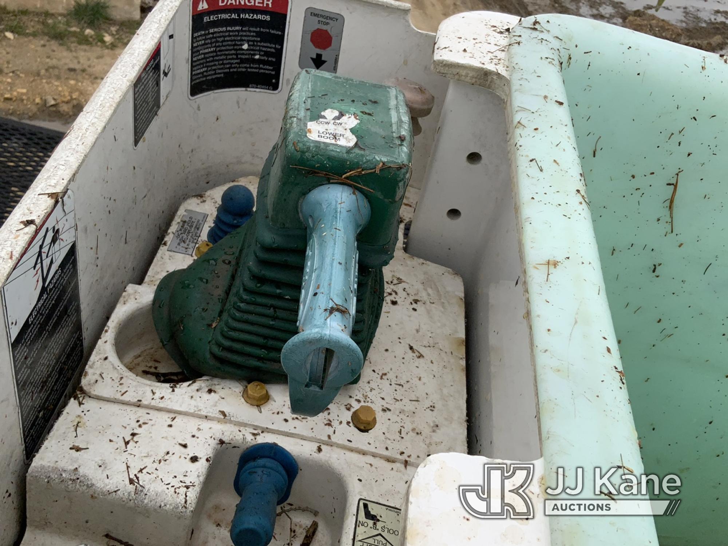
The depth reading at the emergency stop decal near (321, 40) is 1.01m.
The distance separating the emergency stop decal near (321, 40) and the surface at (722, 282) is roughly 0.42m.
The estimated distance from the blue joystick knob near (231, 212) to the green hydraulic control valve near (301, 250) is 0.18m.
